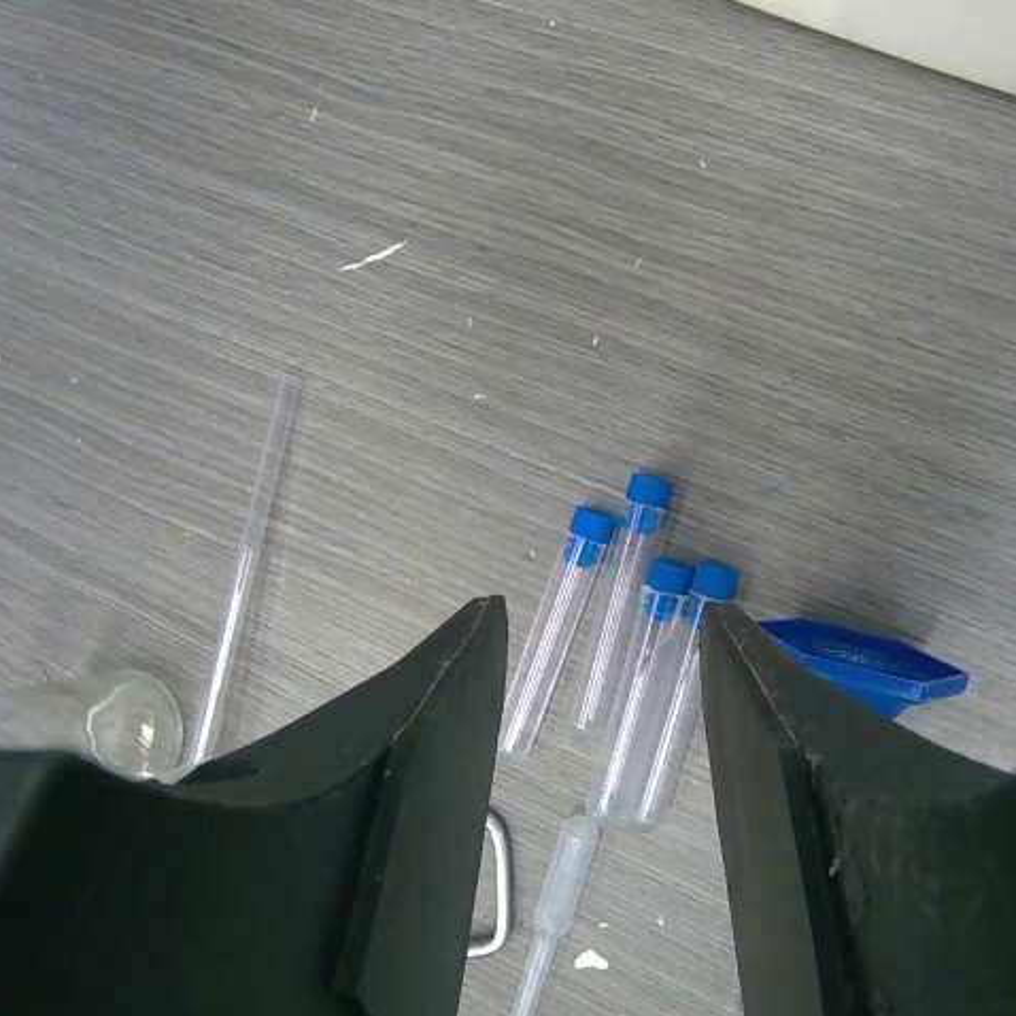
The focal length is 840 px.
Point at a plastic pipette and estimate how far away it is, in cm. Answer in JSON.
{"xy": [574, 849], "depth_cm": 26.1}
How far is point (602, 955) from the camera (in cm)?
26.4
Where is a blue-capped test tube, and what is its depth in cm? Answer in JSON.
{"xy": [566, 596], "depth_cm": 26.5}
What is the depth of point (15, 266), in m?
0.312
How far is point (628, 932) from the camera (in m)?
0.263
